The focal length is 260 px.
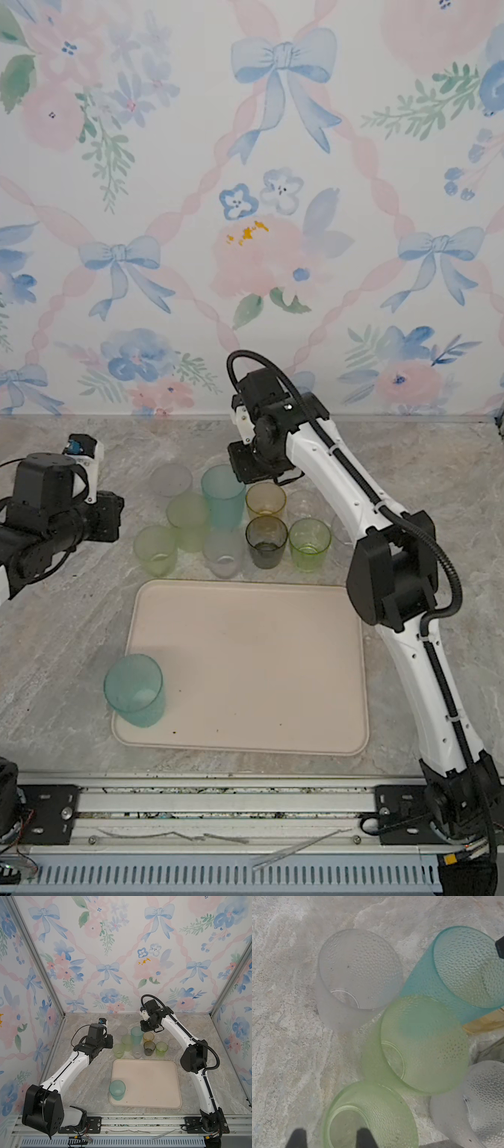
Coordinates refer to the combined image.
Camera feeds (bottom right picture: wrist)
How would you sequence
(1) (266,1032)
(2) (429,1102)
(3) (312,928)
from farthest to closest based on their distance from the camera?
(3) (312,928) > (2) (429,1102) > (1) (266,1032)

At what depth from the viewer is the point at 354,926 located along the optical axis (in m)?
0.36

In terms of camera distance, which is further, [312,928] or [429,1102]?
[312,928]

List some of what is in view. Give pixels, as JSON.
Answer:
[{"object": "pale green glass", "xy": [387, 1124]}]

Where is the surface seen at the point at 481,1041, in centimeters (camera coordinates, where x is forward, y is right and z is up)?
(36.8, 12.7, -2.1)

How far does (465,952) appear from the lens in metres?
0.26

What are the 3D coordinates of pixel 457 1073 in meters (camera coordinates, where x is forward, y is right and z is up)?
(0.226, 0.060, -0.036)

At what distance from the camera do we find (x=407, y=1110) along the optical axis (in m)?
0.22

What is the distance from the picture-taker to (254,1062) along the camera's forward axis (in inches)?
10.52

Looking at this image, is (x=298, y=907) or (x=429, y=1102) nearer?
(x=429, y=1102)

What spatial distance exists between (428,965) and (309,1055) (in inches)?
6.06

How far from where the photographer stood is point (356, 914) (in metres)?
0.37

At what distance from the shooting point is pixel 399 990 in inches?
9.10

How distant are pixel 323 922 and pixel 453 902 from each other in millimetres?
224

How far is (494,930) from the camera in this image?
444 millimetres

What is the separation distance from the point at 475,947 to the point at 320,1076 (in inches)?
7.77

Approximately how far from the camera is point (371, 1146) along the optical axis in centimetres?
8.7

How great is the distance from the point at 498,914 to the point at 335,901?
0.28 meters
